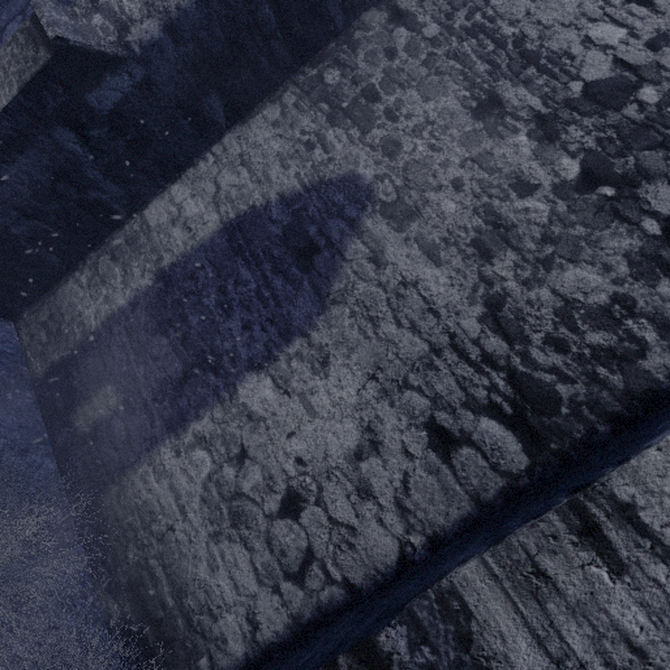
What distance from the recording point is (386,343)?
274 centimetres

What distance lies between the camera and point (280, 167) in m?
3.51

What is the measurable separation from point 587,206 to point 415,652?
2.56m

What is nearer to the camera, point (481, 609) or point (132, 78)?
point (481, 609)

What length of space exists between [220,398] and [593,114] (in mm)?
3119

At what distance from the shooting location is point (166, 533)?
113 inches

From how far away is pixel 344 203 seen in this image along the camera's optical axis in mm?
3186

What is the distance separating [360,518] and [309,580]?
19.6 inches

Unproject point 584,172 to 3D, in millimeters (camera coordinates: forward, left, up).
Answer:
(2631, -1544, 993)

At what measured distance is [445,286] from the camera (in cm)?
272

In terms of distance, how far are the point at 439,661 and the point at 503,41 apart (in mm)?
3741

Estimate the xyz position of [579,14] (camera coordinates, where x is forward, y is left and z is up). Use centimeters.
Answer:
(298, -166, 216)

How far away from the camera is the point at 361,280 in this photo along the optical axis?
2.94m

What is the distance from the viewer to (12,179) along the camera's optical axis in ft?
10.7

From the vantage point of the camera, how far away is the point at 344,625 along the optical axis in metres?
1.76

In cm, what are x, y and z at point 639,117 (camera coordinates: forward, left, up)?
(262, -186, 131)

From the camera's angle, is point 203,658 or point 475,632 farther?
point 203,658

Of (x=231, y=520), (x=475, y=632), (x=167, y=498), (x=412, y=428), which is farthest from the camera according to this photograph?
(x=167, y=498)

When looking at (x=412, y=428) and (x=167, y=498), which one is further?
(x=167, y=498)

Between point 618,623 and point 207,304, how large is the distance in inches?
121

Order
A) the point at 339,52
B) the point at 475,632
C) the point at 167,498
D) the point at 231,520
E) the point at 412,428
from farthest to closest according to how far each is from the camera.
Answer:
the point at 339,52, the point at 167,498, the point at 231,520, the point at 412,428, the point at 475,632

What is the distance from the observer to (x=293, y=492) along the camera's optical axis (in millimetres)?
2653

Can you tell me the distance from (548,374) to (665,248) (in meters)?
0.95
